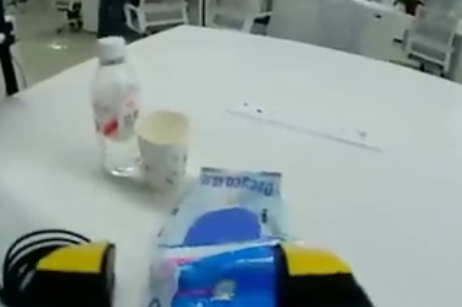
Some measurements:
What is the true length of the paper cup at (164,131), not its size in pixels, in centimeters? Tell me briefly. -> Somewhere around 9.6 centimeters.
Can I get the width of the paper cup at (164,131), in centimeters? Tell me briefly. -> Maybe 5.4 centimeters.
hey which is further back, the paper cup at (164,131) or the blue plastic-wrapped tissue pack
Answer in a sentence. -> The paper cup is the farther one.
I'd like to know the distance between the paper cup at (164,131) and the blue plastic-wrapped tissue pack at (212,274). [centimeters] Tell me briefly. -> Looks like 18.0 centimeters.
